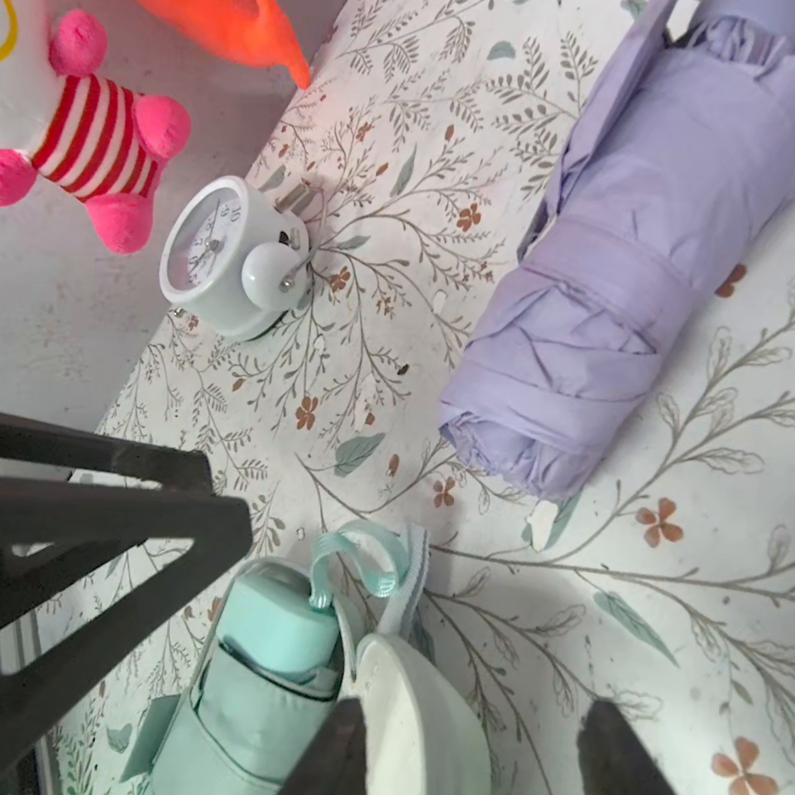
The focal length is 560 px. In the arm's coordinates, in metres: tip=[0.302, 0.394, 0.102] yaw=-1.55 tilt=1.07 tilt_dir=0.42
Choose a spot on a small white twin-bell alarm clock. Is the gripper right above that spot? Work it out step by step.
Small white twin-bell alarm clock: at (235, 258)
Spot straight below the gripper: (648, 734)
Error right in the image ≈ -0.187 m
Error up in the image ≈ 0.216 m
Image right, in the arm's axes = (cos(yaw), sin(yaw)) = (cos(-1.55), sin(-1.55)) = (0.021, -1.000)
Image up, in the arm's axes = (-sin(yaw), cos(yaw)) = (1.000, 0.021)
Move = error right × image right + error up × image up = -0.187 × (0.021, -1.000) + 0.216 × (1.000, 0.021) = (0.212, 0.192) m
Goal = tip + move = (0.302, 0.394) + (0.212, 0.192) = (0.514, 0.586) m
Length of the move = √(0.212² + 0.192²) = 0.286 m
Lined up (within 0.02 m)? 0.286 ≥ 0.02, so no
